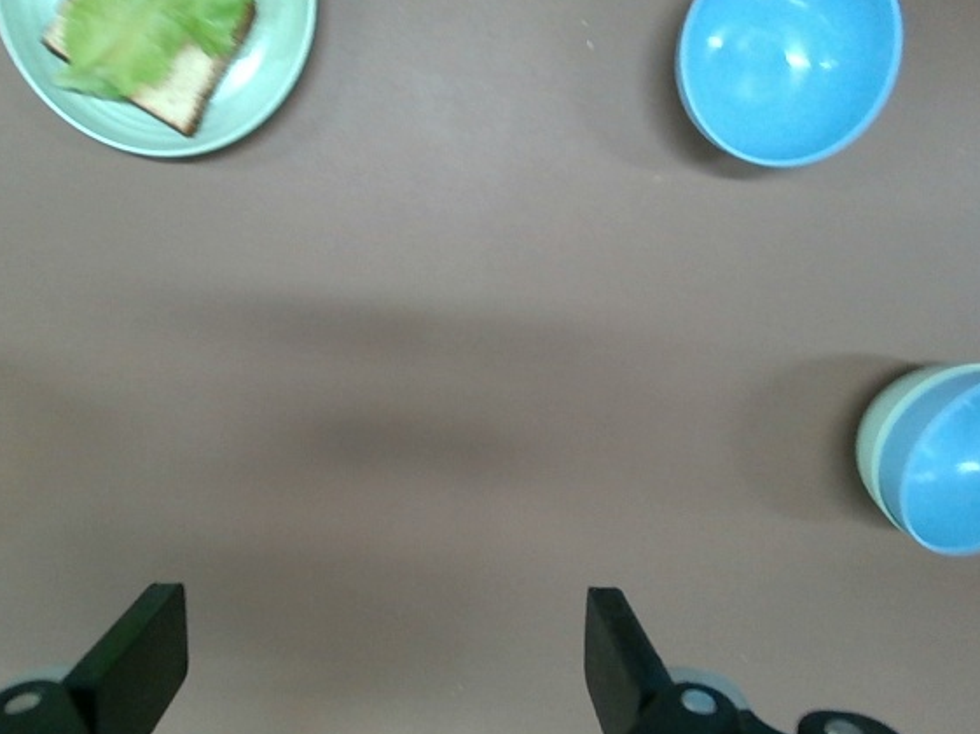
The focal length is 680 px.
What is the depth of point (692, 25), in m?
0.42
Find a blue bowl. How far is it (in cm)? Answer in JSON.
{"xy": [921, 436], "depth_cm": 43.9}
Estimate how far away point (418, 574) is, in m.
0.53
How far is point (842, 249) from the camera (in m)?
0.48
